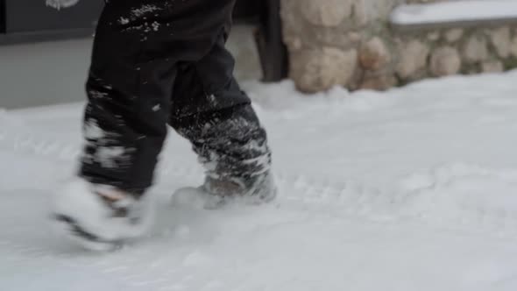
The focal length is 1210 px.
Depth of the winter boot near column 100, row 215 from the viewer in m? A rough figure will do. 2.3
